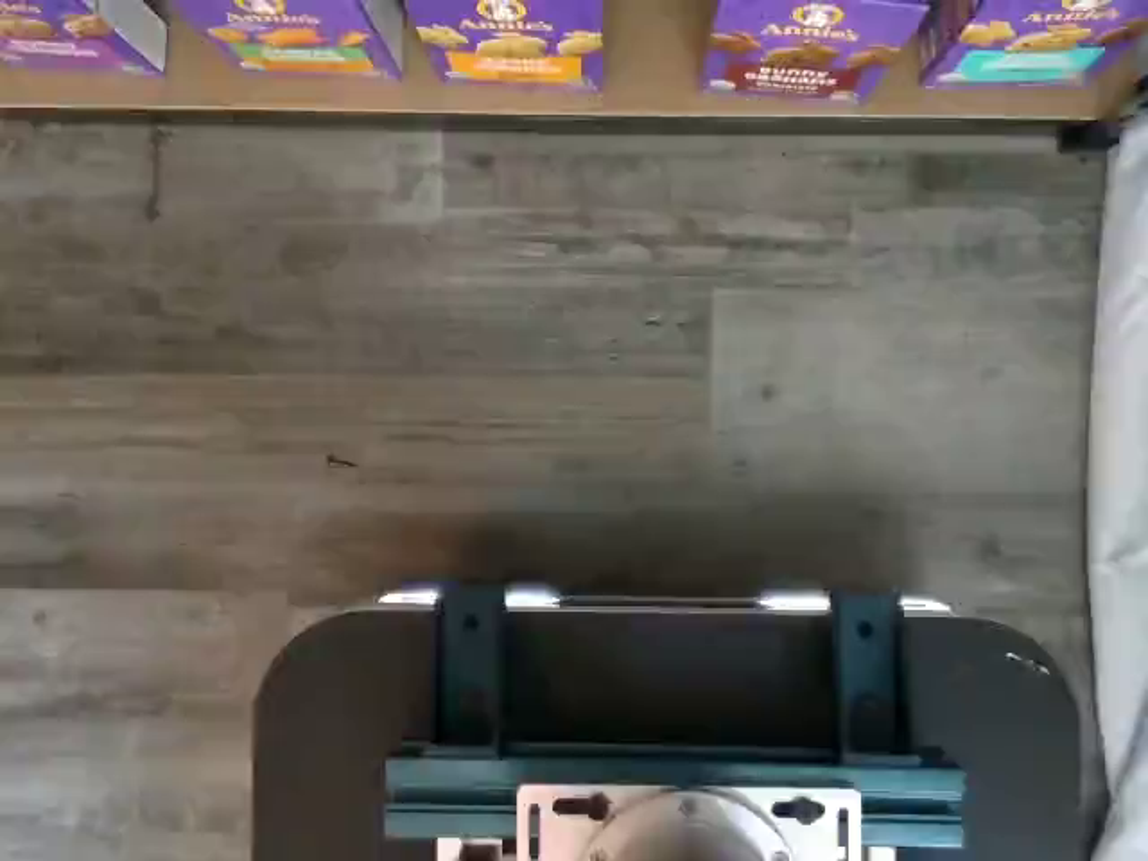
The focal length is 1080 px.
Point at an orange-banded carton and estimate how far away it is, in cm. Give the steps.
Location: (510, 42)
Endpoints: (426, 44), (601, 44)
Size in pixels = 601 - 426 = 175 px
Real size ≈ 13.4 cm
Depth = focal length * real size / size in pixels = 1080 * 13.4 / 175 = 82.7 cm
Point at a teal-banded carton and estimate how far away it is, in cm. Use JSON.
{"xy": [1032, 45], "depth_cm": 83.0}
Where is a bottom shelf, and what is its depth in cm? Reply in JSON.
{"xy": [648, 83], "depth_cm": 92.4}
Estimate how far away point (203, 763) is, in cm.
100.1
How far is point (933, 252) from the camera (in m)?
0.986
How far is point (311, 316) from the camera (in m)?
1.000
